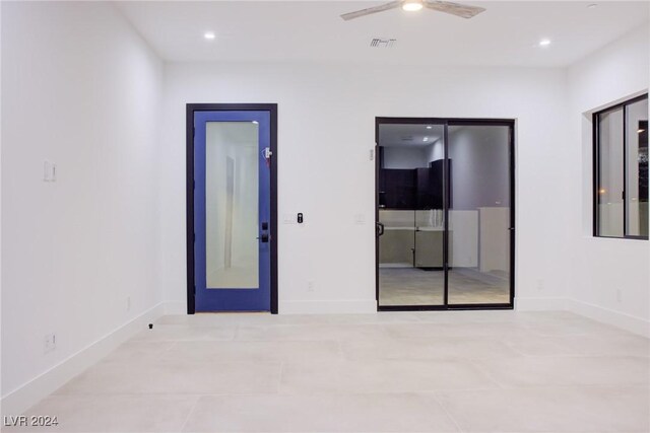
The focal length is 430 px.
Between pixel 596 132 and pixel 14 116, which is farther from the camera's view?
pixel 596 132

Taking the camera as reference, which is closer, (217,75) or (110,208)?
(110,208)

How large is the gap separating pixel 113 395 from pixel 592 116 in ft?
16.8

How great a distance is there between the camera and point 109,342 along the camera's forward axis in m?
3.39

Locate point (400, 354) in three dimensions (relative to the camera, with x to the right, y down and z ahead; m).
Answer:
(0.59, 1.07, 3.35)

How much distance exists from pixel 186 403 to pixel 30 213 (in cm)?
138

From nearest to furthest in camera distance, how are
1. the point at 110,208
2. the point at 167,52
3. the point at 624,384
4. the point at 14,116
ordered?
the point at 14,116 → the point at 624,384 → the point at 110,208 → the point at 167,52

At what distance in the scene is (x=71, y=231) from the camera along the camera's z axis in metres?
2.85

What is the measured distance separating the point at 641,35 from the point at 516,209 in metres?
1.98

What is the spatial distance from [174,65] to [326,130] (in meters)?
1.82

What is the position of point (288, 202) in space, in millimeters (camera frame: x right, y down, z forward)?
(-398, -157, 4762)

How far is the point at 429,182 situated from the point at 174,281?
125 inches

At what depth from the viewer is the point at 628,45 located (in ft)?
13.2

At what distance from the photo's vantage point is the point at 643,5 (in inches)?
137

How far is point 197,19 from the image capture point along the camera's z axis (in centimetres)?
372

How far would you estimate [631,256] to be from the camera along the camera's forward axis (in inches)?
159

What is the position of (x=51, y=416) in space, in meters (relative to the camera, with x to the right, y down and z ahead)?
(-1.46, 1.07, 2.29)

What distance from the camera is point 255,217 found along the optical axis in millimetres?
4785

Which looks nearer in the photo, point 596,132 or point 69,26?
point 69,26

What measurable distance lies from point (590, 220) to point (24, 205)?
5.13m

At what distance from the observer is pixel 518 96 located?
4.96 meters

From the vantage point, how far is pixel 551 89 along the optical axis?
498 cm

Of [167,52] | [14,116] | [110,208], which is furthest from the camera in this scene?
[167,52]
